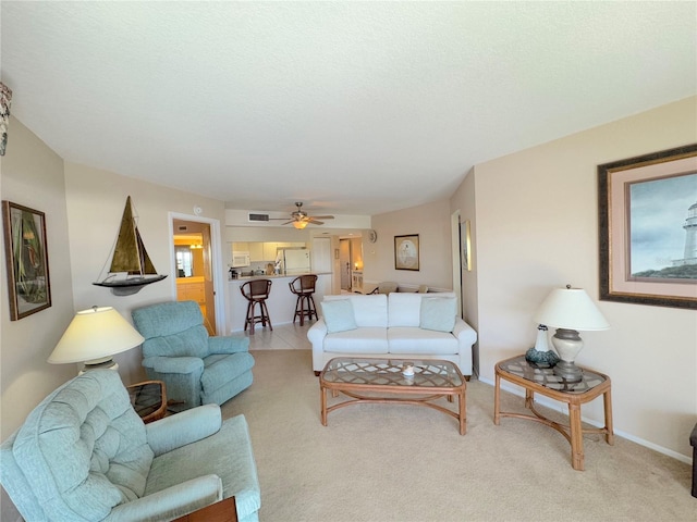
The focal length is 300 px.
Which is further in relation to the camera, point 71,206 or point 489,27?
point 71,206

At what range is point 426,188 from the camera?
13.7ft

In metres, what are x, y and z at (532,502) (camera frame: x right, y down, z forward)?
(1.02, 1.35, 1.65)

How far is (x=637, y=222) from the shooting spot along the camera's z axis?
2031 millimetres

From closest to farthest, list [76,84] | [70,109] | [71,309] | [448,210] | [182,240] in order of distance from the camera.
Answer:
[76,84]
[70,109]
[71,309]
[448,210]
[182,240]

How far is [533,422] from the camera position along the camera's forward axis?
2408 mm

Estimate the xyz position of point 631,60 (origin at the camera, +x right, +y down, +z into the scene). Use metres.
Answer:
(1.34, -0.96, 1.41)

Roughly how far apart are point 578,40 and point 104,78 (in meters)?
2.13

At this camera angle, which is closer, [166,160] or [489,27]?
[489,27]

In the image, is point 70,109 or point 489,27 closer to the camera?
point 489,27

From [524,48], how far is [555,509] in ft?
7.60

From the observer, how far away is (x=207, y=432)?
5.45 ft

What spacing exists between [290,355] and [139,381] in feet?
5.80

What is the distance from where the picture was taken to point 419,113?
187 cm

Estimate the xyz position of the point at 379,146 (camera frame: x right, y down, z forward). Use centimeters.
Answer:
(26, -95, 244)

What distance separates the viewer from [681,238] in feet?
6.08

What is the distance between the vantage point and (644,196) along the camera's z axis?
1992 millimetres

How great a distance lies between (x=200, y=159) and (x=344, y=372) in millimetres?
2300

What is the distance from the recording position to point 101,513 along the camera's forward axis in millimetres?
1041

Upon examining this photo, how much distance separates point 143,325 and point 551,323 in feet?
11.2

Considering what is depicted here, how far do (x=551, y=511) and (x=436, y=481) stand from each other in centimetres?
60

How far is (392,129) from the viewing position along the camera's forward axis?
2.12 metres

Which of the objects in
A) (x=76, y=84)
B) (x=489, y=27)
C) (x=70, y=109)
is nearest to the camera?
(x=489, y=27)
